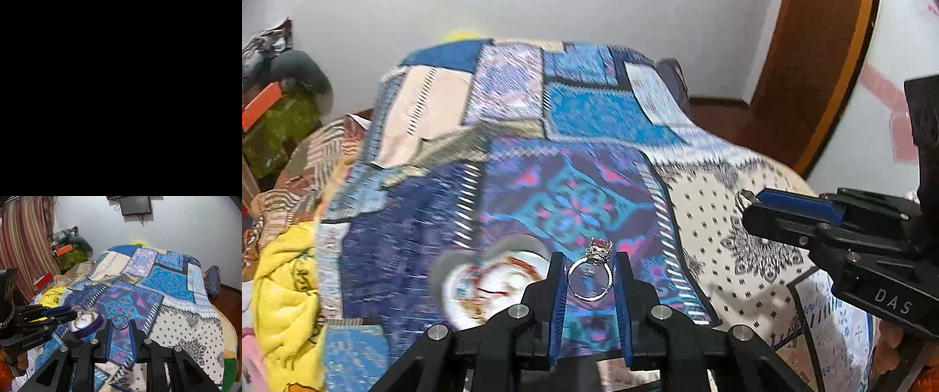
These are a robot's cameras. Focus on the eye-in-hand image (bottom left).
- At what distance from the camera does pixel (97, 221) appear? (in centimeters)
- roughly 125.3 cm
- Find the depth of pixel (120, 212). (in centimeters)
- roughly 105.8 cm
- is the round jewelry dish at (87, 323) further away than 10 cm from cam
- yes
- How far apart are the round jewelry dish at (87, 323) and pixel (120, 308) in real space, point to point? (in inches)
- roughly 4.1 in
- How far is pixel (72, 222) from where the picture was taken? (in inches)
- roughly 53.8 in
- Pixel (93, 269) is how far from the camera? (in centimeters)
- roughly 62.4 cm
